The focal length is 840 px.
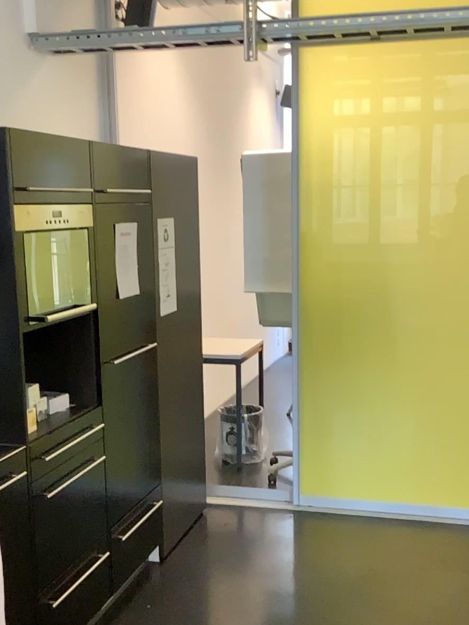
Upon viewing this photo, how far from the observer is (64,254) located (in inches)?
117

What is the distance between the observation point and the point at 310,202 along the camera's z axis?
4.34m

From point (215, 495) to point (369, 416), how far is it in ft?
3.12

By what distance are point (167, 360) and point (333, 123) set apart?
148 cm

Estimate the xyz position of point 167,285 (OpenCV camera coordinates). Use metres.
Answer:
(-0.30, -0.12, 3.84)

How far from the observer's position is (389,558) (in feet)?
12.6

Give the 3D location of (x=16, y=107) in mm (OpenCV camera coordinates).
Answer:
(-946, -892, 3713)

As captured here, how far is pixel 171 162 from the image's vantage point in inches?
152

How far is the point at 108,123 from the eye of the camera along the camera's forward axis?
4.55 m

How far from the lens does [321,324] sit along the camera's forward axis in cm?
441

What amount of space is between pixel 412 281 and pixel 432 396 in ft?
1.99

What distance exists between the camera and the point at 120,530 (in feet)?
11.3

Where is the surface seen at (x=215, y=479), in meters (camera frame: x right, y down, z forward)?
(-0.11, 0.92, 4.59)

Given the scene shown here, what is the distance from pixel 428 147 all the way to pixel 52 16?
194cm

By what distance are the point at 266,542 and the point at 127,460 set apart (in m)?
0.93

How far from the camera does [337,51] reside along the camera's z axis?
13.7 ft

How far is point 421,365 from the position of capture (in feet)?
14.1
